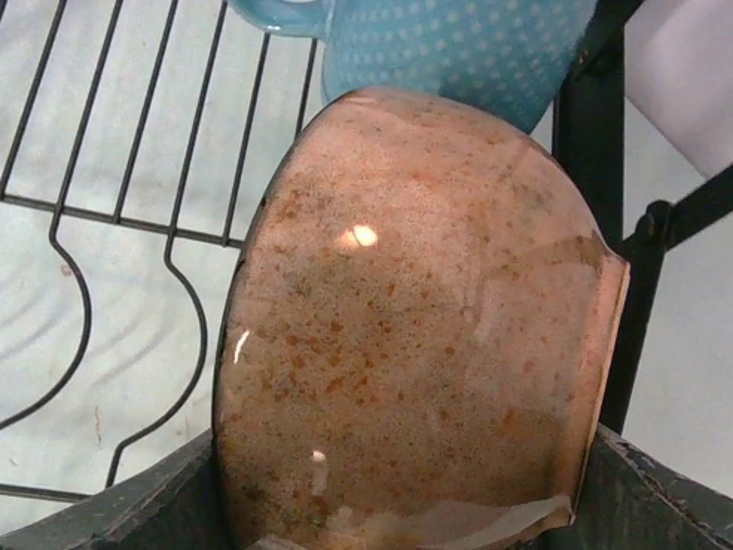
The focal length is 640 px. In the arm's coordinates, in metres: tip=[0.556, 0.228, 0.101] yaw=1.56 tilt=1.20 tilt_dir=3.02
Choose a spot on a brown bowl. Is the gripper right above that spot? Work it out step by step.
Brown bowl: pixel (428, 289)
Going straight down, the gripper lands at: (406, 434)
Gap right in the image ≈ -0.008 m (as if seen from straight overhead; perspective puts the point's pixel right of the landing spot)
Gap up in the image ≈ 0.015 m
Image right, in the arm's axes = (cos(yaw), sin(yaw)) = (cos(1.56), sin(1.56)) = (0.011, 1.000)
Image up, in the arm's axes = (-sin(yaw), cos(yaw)) = (-1.000, 0.011)
Move = gap right × image right + gap up × image up = -0.008 × (0.011, 1.000) + 0.015 × (-1.000, 0.011) = (-0.015, -0.008) m
New position = tip + move = (0.556, 0.228) + (-0.015, -0.008) = (0.541, 0.220) m
Length of the move = √((-0.015)² + (-0.008)²) = 0.017 m
Lined up (within 0.02 m)? 0.017 < 0.02, so yes
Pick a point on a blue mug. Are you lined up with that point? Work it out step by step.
Blue mug: pixel (480, 52)
Going straight down, the gripper lands at: (406, 434)
Gap right in the image ≈ 0.024 m
Gap up in the image ≈ 0.113 m
Image right, in the arm's axes = (cos(yaw), sin(yaw)) = (cos(1.56), sin(1.56)) = (0.011, 1.000)
Image up, in the arm's axes = (-sin(yaw), cos(yaw)) = (-1.000, 0.011)
Move = gap right × image right + gap up × image up = 0.024 × (0.011, 1.000) + 0.113 × (-1.000, 0.011) = (-0.113, 0.025) m
New position = tip + move = (0.556, 0.228) + (-0.113, 0.025) = (0.443, 0.253) m
Length of the move = √((-0.113)² + 0.025²) = 0.116 m
Lined up (within 0.02 m)? 0.116 ≥ 0.02, so no
